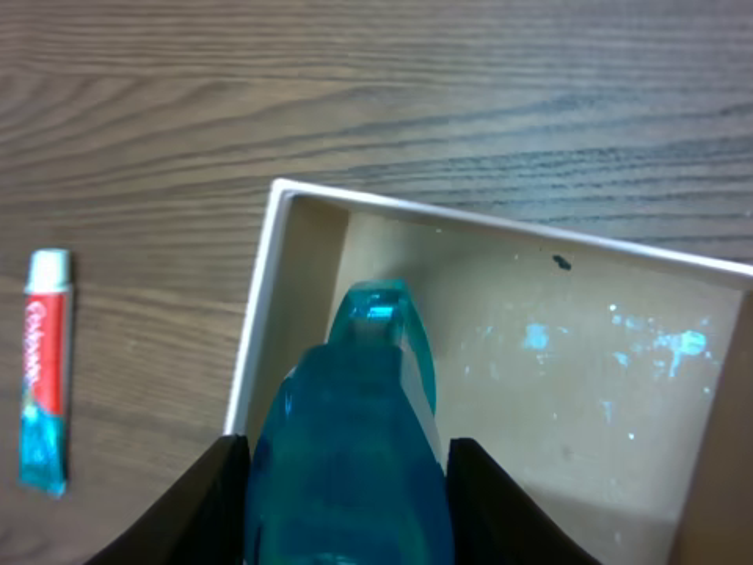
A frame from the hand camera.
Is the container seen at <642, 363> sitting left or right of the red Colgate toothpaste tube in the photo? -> Right.
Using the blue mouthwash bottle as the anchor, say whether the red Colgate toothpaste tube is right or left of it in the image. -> Left.
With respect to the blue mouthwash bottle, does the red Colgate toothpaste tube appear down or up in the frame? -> Up.
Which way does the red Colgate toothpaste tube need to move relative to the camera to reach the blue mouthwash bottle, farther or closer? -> Closer.
